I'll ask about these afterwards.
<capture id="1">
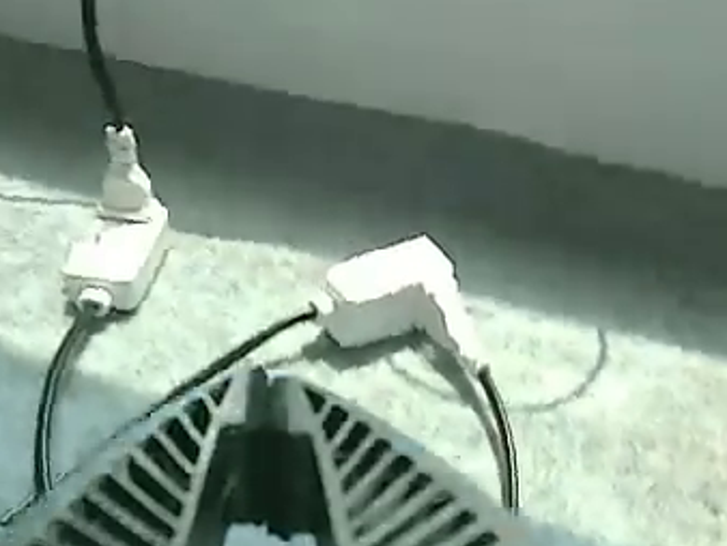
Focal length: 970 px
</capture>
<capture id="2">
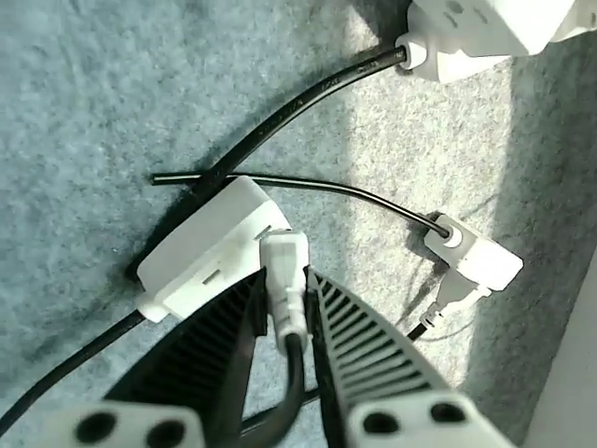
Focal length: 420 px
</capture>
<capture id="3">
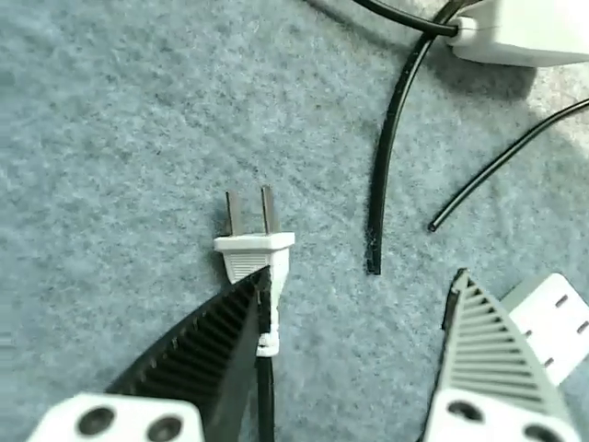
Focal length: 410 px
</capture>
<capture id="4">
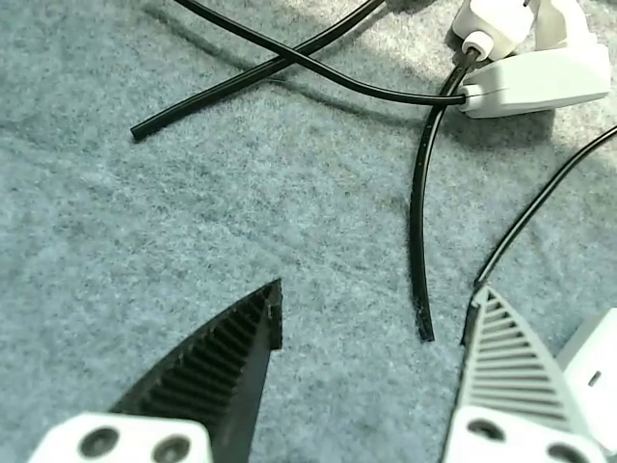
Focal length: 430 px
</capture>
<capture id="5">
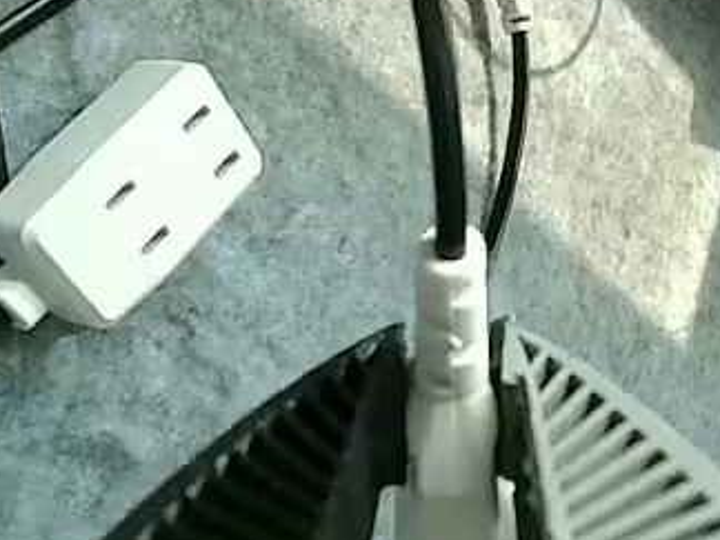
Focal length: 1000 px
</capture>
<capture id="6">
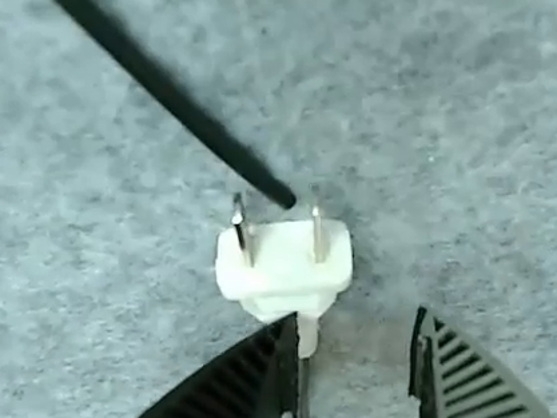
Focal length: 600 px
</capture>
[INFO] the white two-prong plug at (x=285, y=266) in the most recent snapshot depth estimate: 109mm.
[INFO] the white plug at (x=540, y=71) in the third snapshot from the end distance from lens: 166mm.
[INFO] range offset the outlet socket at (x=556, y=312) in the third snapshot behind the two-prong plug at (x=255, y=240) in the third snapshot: 33mm.
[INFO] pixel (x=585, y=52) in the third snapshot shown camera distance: 159mm.
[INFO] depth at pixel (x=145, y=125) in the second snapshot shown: 127mm.
